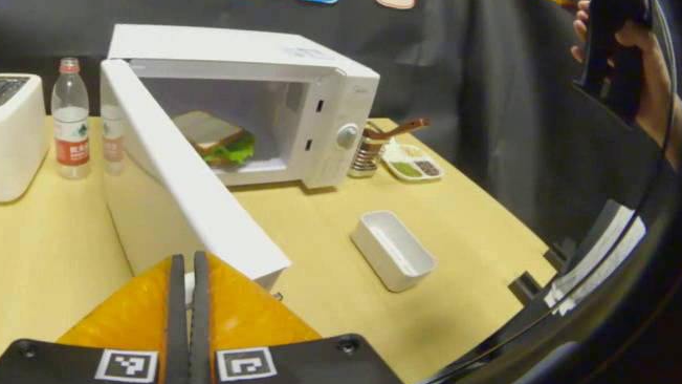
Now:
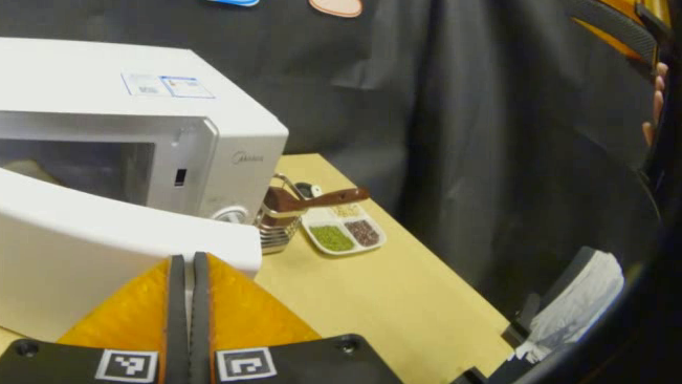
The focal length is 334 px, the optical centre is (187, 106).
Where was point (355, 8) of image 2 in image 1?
[409, 2]
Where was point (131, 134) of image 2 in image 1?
[295, 77]
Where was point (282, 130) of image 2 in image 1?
[375, 75]
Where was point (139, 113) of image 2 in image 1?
[300, 64]
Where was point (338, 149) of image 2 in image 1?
[403, 114]
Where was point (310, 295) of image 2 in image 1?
[395, 202]
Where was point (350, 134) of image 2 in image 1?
[412, 103]
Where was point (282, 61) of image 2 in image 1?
[358, 43]
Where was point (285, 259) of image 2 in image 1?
[374, 182]
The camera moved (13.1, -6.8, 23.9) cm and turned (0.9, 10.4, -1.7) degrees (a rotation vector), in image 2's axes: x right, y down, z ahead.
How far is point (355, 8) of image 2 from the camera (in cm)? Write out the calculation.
Same point in image 1: (409, 2)
Lens distortion: too large to triangulate
Depth by eye ≈ 76.3 cm
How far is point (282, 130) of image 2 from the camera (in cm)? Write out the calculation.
Same point in image 1: (375, 75)
Lens distortion: too large to triangulate
Depth by eye ≈ 30.4 cm
